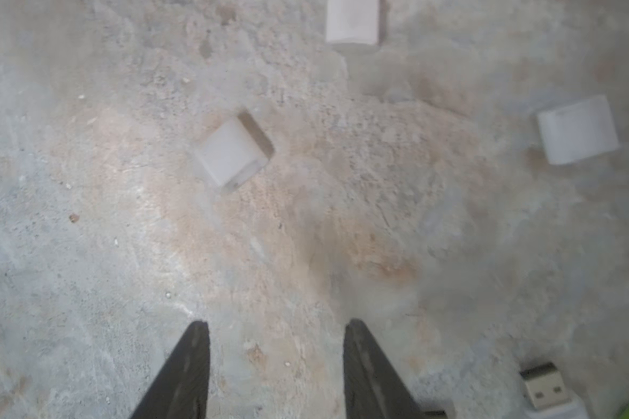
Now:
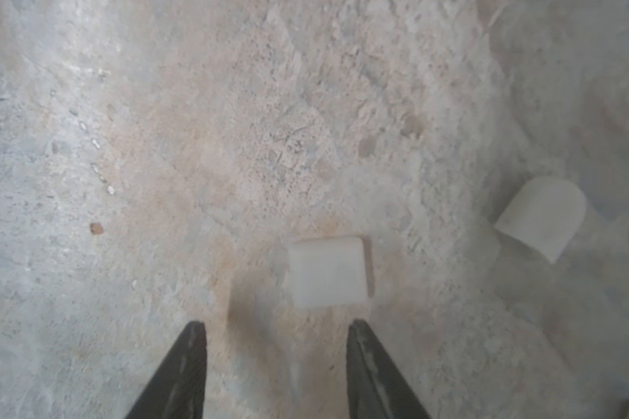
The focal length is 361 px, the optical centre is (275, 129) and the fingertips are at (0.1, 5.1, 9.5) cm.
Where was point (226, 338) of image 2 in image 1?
[195, 247]
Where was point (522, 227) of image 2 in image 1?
[336, 30]
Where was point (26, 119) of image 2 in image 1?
out of view
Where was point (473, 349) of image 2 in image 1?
[376, 149]
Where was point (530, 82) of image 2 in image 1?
out of view
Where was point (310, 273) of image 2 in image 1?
[220, 163]
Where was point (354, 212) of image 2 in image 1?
[225, 100]
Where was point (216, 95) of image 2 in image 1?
[93, 81]
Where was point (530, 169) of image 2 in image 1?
out of view
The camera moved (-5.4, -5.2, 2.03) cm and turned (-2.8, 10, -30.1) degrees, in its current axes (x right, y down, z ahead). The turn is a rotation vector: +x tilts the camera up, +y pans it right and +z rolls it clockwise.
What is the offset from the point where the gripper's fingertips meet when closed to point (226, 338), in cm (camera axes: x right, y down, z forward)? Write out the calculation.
In image 1: (195, 247)
Lens distortion: small
With the camera's turn undone = (195, 247) rotated by (2.8, -10, 30.1) degrees = (82, 160)
Shift in y = 160 - 338 = -178 px
Pixels from centre = 160 - 129 = 31 px
Depth = (focal length · move down - pixels from centre · move ahead) / shift = (361 · (-5.2) - 31 · 2.03) / (-178) = (-1877.2 - 62.93) / (-178) = -1940.13 / (-178) = 10.9 cm
Right of the camera ≈ -1.5 cm
Down from the camera ≈ 5.9 cm
Offset = (right, down, depth) - fingertips = (-1.5, 5.9, 10.9) - (0.1, 5.1, 9.5) = (-1.6, 0.8, 1.4) cm
Would closing now pinch that exact spot? maybe
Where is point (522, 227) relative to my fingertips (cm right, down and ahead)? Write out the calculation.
In image 1: (336, 30)
Lens distortion: small
With the camera's turn undone = (336, 30) rotated by (2.8, -10, 30.1) degrees = (321, 42)
Shift in x = 321 - 522 = -201 px
Pixels from centre = 321 - 275 = 46 px
Depth = (focal length · move right - pixels from centre · move ahead) / shift = (361 · (-5.4) - 46 · 2.03) / (-201) = (-1949.4 - 93.38) / (-201) = -2042.78 / (-201) = 10.2 cm
Right of the camera ≈ 7.0 cm
Down from the camera ≈ 2.5 cm
Offset = (right, down, depth) - fingertips = (7.0, 2.5, 10.2) - (0.1, 5.1, 9.5) = (6.9, -2.6, 0.7) cm
Would closing now pinch that exact spot? no
